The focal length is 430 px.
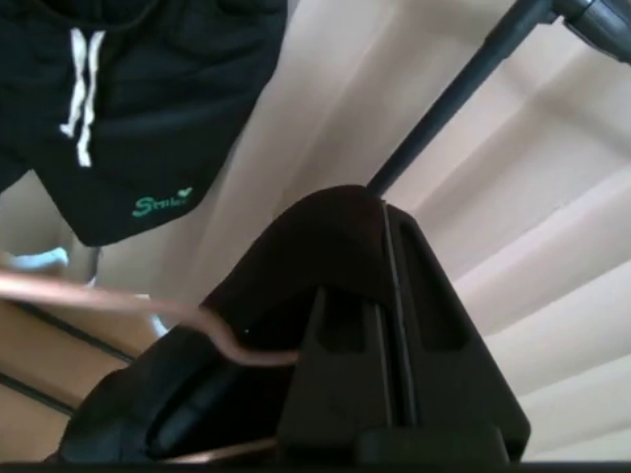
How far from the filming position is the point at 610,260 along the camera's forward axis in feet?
1.94

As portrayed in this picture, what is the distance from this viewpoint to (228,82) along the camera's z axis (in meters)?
0.51

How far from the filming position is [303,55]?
0.54 meters

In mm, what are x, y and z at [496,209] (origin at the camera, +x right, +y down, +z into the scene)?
(271, -40, 621)

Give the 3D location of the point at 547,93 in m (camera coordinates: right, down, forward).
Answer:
(0.282, -0.173, 0.496)

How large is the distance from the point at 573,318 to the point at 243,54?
0.65 metres

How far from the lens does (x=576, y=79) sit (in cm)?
47.1

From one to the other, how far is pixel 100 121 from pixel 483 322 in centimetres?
68.1

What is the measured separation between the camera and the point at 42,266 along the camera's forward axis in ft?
3.66

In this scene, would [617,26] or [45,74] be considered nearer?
[617,26]

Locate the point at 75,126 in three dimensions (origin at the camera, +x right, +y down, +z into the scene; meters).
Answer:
(-0.241, -0.111, 0.444)

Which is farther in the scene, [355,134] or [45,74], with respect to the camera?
[355,134]

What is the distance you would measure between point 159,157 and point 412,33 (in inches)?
13.60

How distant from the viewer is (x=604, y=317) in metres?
0.66

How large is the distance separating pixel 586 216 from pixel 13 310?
1.23m

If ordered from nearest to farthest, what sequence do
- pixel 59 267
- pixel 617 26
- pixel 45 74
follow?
pixel 617 26 → pixel 45 74 → pixel 59 267

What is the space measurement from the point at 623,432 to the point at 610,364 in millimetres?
235

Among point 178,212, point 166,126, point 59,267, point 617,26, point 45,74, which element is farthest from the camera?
point 59,267

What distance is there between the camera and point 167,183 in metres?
0.61

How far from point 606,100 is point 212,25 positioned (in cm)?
44.6

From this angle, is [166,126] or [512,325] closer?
[166,126]

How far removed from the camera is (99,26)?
364mm

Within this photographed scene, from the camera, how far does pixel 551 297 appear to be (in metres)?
0.68
